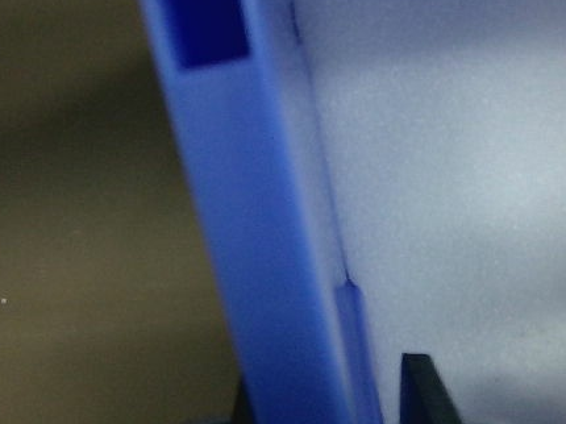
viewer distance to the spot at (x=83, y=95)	20.1 cm
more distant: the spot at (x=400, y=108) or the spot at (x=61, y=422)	The spot at (x=61, y=422)
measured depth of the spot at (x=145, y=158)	20.5 cm
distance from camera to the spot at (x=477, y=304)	19.2 cm
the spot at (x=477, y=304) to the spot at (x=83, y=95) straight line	14.4 cm
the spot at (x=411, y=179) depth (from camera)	18.5 cm
